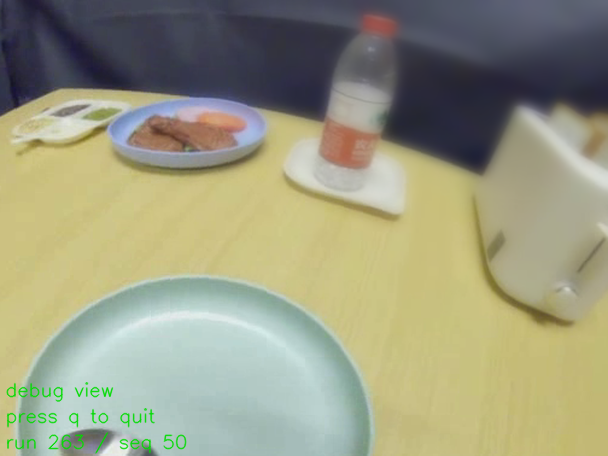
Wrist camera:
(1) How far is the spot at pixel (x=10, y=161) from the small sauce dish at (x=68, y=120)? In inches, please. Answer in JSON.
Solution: {"estimate_in": 4.5}
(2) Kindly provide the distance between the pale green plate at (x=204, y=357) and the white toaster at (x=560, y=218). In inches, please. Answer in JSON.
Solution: {"estimate_in": 12.0}
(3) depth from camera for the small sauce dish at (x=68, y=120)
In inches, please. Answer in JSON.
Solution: {"estimate_in": 18.9}
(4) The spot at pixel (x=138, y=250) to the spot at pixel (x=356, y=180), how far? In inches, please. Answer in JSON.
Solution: {"estimate_in": 9.5}
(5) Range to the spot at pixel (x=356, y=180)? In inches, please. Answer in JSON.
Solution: {"estimate_in": 16.6}
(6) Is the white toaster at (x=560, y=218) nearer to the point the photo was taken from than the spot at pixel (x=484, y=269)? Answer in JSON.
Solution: {"estimate": true}
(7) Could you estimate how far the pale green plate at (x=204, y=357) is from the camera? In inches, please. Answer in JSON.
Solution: {"estimate_in": 8.8}
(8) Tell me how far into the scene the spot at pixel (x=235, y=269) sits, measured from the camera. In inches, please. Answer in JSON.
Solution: {"estimate_in": 11.9}
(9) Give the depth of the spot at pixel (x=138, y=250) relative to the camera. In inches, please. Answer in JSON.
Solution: {"estimate_in": 11.9}
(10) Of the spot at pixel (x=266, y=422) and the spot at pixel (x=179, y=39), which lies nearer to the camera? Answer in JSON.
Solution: {"estimate": "spot at pixel (x=266, y=422)"}
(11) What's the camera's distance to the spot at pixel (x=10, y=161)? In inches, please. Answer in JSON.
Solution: {"estimate_in": 16.2}
